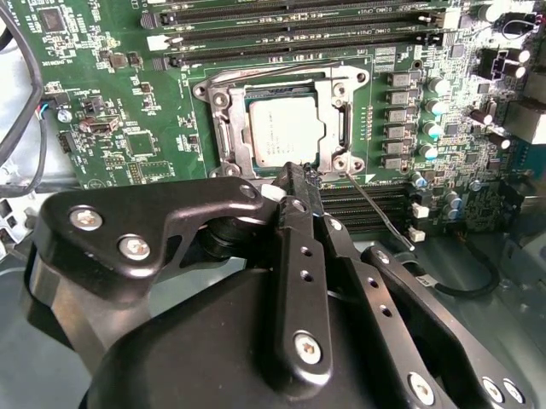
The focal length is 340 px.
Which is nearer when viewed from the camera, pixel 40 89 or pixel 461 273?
pixel 40 89

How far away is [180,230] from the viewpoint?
92 mm

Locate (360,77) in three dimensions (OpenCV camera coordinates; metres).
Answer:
(0.051, -0.073, 0.195)

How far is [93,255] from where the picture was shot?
65 mm

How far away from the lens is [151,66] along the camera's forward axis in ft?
0.633

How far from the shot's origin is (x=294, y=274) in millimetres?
84

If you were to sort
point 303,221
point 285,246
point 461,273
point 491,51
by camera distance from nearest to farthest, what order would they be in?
1. point 285,246
2. point 303,221
3. point 491,51
4. point 461,273

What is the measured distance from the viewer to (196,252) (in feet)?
0.356

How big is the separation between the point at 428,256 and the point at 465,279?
2.9 centimetres

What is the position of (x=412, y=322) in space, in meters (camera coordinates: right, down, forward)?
(0.042, 0.036, 0.101)

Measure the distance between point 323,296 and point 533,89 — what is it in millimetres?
196

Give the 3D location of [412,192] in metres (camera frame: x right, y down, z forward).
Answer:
(0.093, -0.007, 0.223)

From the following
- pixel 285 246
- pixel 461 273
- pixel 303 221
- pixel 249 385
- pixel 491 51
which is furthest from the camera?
pixel 461 273

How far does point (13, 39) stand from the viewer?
19.2 cm

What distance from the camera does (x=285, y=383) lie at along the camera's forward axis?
0.198ft

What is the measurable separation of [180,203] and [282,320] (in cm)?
4.3

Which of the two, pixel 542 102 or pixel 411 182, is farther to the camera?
pixel 411 182

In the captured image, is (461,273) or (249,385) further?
(461,273)

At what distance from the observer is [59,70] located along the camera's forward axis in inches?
7.66

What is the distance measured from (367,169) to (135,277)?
0.609 feet

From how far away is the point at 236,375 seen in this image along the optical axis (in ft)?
0.200

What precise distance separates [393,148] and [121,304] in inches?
7.34
